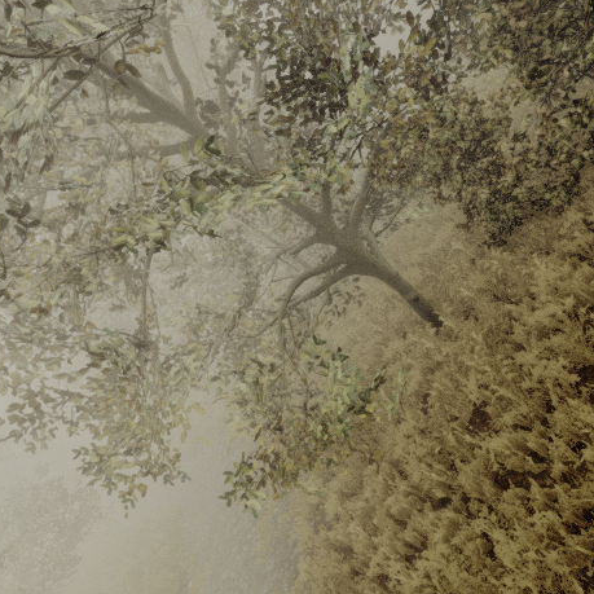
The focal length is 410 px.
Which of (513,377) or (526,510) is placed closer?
(526,510)

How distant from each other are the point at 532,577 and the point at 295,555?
15.5 ft

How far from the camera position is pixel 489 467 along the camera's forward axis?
496 centimetres

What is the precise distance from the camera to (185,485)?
1585 cm

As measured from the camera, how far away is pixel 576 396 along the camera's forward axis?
182 inches

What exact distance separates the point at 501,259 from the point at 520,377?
2015 mm

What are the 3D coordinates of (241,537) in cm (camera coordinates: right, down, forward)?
(-125, 541, 950)

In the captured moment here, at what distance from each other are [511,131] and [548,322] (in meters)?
6.61

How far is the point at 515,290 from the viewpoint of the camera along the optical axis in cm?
639

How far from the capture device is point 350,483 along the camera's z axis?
6.77m

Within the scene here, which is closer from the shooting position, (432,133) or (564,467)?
(564,467)

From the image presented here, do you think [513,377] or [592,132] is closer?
[513,377]

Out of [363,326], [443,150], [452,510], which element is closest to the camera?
[452,510]

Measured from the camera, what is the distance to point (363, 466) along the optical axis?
270 inches

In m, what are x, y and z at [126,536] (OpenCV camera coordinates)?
(-7.10, 9.92, 17.49)

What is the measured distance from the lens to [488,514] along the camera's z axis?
14.9 ft

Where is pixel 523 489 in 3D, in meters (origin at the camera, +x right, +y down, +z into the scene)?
(2.38, 2.02, 4.42)

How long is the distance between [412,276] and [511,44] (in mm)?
4734

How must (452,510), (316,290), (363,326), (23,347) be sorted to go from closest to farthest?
1. (452,510)
2. (23,347)
3. (316,290)
4. (363,326)

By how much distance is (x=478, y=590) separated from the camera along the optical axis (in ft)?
13.3

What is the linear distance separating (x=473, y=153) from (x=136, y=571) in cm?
1437

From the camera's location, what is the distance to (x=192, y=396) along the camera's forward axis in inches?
712
